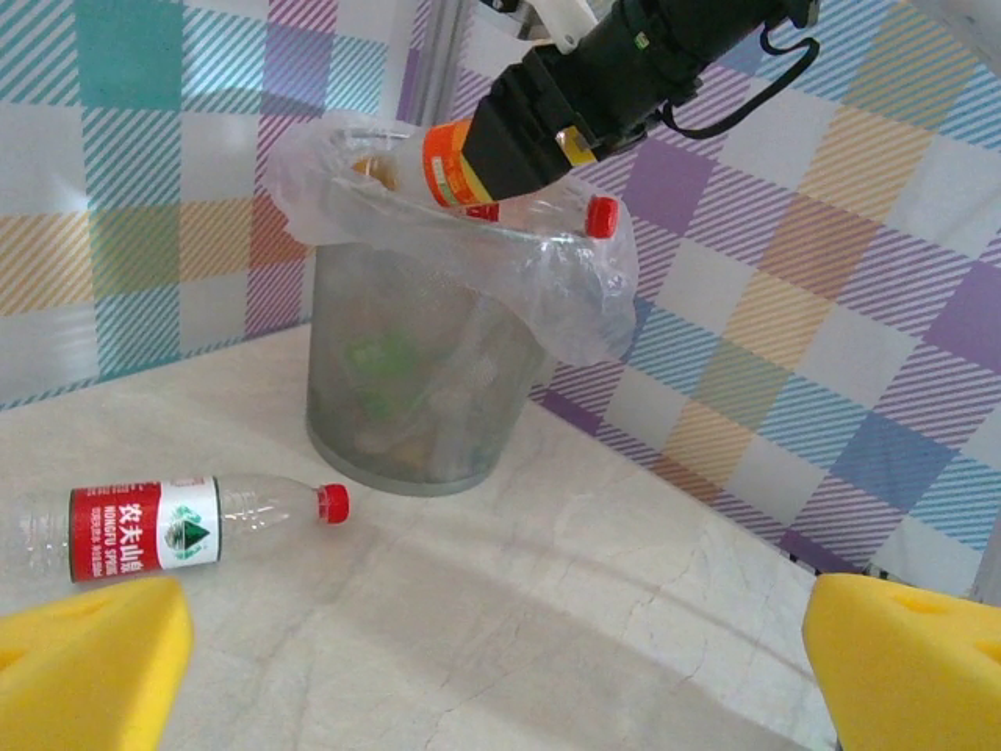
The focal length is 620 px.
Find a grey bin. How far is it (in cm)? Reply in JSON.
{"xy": [423, 366], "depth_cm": 51.2}
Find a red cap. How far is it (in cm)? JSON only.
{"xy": [332, 496], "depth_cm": 50.0}
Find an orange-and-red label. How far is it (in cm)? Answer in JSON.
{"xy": [454, 183], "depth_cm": 41.0}
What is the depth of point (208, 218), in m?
0.642
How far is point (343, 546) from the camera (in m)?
0.512
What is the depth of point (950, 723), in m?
0.067
